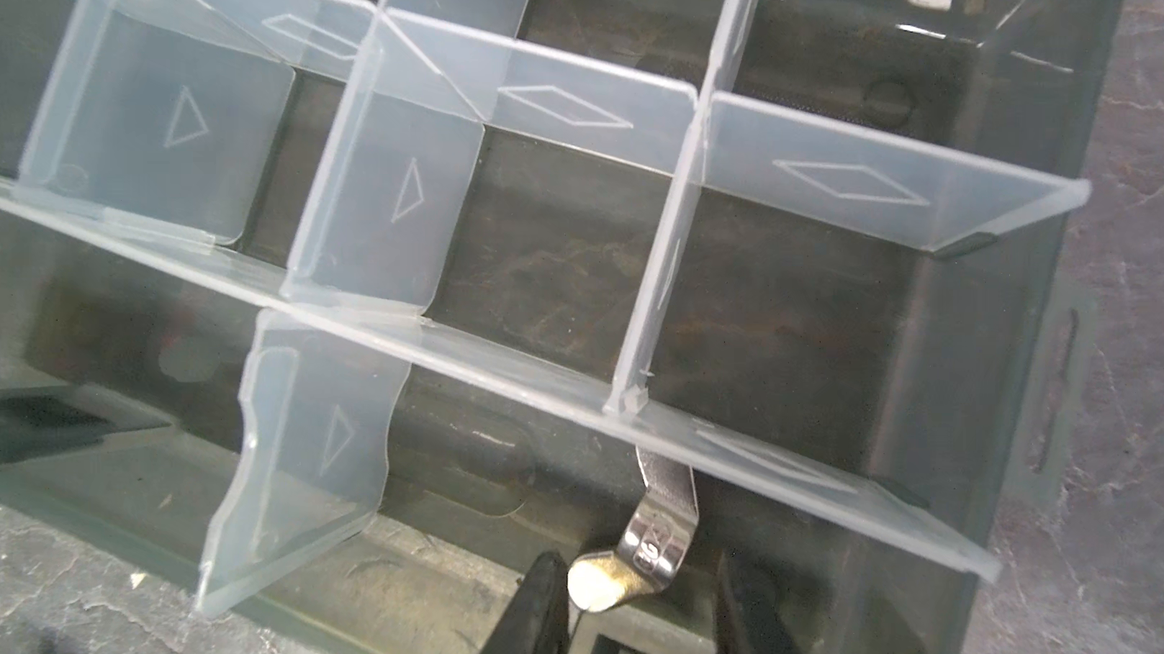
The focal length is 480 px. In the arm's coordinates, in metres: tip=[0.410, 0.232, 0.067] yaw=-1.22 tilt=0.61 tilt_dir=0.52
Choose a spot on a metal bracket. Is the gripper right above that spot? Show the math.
Metal bracket: pixel (647, 547)
Spot straight below the gripper: (650, 536)
Gap right in the picture ≈ -0.001 m
Gap up in the picture ≈ -0.003 m
Picture right, in the arm's axes = (cos(yaw), sin(yaw)) = (cos(-1.22), sin(-1.22)) = (0.344, -0.939)
Picture up, in the arm's axes = (-sin(yaw), cos(yaw)) = (0.939, 0.344)
Move = gap right * picture right + gap up * picture up = -0.001 * (0.344, -0.939) + (-0.003) * (0.939, 0.344) = (-0.003, 0.000) m
Goal = tip + move = (0.410, 0.232) + (-0.003, 0.000) = (0.407, 0.232) m
Length of the move = sqrt((-0.003)^2 + 0.000^2) = 0.003 m
Lined up (within 0.02 m)? 0.003 < 0.02, so yes
